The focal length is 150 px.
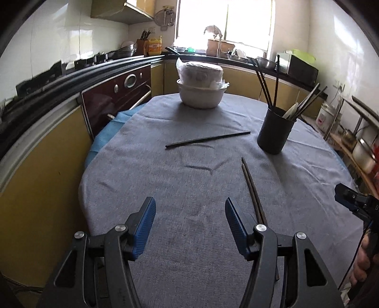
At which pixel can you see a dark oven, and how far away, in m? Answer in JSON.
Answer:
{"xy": [118, 99], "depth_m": 0.439}

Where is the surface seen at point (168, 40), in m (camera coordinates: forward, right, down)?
(1.211, -0.244, -1.394)

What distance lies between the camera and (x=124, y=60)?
1.351 feet

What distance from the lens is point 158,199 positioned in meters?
0.218

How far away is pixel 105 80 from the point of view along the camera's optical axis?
0.334m

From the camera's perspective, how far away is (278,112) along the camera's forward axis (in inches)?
12.35

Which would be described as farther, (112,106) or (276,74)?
(276,74)

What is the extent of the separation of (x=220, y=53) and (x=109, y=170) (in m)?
1.586

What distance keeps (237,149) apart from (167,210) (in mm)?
214

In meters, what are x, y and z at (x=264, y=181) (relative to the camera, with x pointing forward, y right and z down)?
(0.259, 0.149, 0.037)

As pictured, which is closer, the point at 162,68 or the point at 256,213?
the point at 256,213

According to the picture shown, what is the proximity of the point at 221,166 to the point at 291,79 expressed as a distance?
1.383 m

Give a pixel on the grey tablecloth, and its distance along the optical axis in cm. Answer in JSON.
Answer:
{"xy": [190, 189], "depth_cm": 23.6}

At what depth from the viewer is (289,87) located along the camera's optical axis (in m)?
0.986

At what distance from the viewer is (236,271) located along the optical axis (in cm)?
14.2

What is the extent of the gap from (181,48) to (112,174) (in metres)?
1.703

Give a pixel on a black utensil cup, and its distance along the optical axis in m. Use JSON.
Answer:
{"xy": [276, 129], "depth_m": 0.288}

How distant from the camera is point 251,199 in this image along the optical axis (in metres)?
0.227

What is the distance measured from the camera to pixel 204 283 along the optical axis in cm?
13.1

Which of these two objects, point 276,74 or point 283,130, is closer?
point 283,130
